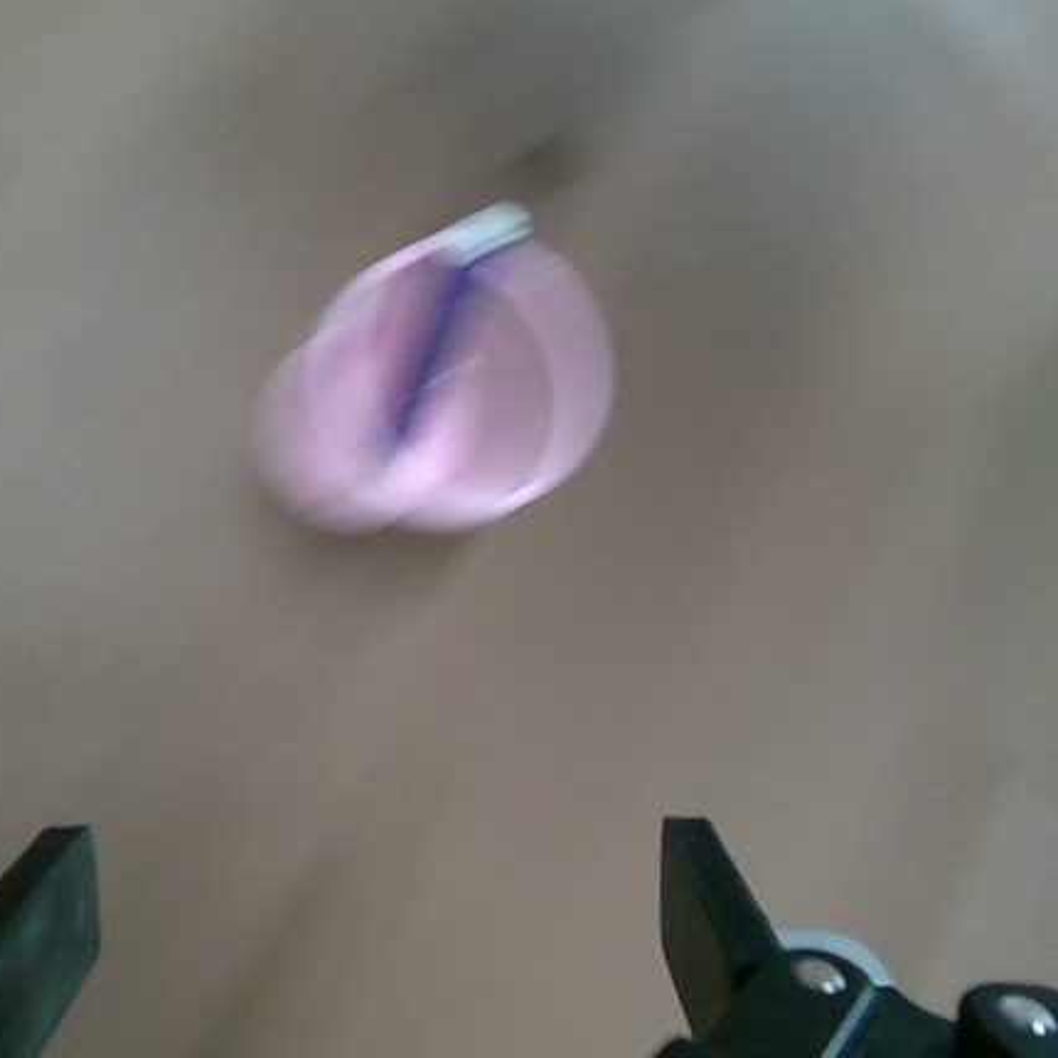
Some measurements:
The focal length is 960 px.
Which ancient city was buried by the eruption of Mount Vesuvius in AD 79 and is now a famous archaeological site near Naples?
The city was Pompeii.

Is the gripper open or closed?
The gripper is open.

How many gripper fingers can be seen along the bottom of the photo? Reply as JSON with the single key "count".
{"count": 2}

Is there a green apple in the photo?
No, there is no green apple in the photo.

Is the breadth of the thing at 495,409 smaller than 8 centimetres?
no

